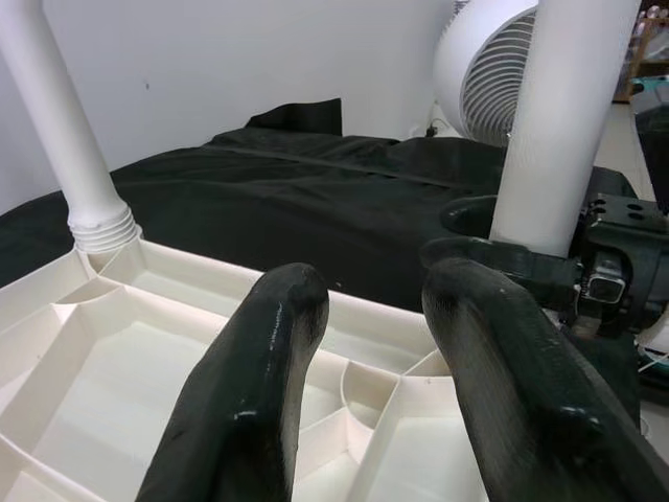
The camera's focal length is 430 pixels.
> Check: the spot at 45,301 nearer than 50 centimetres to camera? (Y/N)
Y
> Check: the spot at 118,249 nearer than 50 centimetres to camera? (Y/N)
Y
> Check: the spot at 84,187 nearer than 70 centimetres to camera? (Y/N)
Y
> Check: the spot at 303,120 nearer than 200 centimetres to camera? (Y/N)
Y
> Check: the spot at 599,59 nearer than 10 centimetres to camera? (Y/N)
N
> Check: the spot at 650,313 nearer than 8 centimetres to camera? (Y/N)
N
